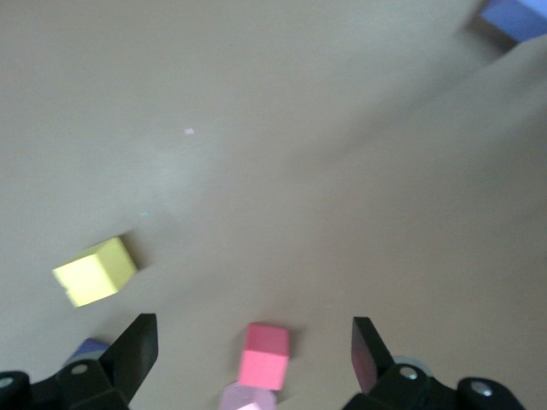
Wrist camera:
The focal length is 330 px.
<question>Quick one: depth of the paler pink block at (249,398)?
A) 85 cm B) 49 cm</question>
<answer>B</answer>
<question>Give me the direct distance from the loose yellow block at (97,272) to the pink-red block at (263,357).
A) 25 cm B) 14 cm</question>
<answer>A</answer>
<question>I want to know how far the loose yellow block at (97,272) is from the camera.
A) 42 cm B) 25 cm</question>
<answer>A</answer>
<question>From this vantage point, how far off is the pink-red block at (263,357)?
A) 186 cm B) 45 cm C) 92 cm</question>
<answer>B</answer>
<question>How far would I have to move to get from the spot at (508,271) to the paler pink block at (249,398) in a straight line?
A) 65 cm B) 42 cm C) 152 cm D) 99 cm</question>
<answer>B</answer>
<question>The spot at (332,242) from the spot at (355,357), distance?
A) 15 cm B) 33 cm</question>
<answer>B</answer>
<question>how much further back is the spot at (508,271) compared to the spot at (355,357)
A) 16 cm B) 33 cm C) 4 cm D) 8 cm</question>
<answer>B</answer>
